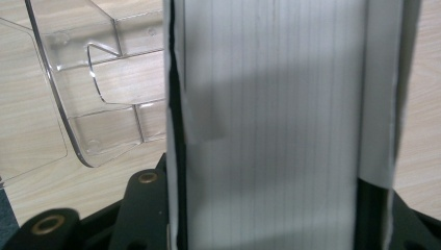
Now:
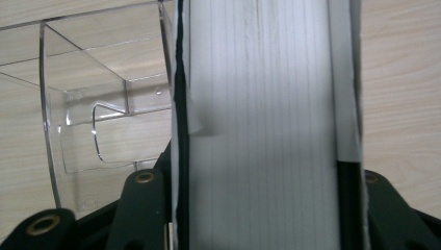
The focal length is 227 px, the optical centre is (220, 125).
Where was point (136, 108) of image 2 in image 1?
[129, 50]
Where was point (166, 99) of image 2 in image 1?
[160, 40]
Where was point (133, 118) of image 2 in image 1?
[126, 60]
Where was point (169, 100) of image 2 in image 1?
[162, 40]
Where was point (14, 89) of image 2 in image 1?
out of view
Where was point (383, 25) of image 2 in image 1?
out of view
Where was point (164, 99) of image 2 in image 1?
[158, 40]
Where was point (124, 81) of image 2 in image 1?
[112, 20]
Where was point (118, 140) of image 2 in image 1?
[114, 83]
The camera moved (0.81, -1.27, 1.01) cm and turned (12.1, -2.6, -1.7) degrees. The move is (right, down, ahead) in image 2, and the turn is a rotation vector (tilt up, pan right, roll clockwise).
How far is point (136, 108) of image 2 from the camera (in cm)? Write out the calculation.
Match in image 1: (129, 50)
Lens distortion: small
With the camera's turn undone = (129, 50) rotated by (-12.1, 2.6, 1.7) degrees = (146, 99)
Shift in x = 146 - 136 = 10 px
Pixels from centre = 146 - 220 = -74 px
Depth = (focal length × move right - pixels from centre × move ahead) / shift = (227 × 0.81 - (-74) × 1.01) / 10 = (183.87 - (-74.74)) / 10 = 258.61 / 10 = 25.9 cm
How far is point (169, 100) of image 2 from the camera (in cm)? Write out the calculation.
Match in image 1: (162, 40)
Lens distortion: small
With the camera's turn undone = (162, 40) rotated by (-12.1, 2.6, 1.7) degrees = (177, 91)
Shift in y = 91 - 100 = -9 px, too small to triangulate
Depth ≈ 25.7 cm
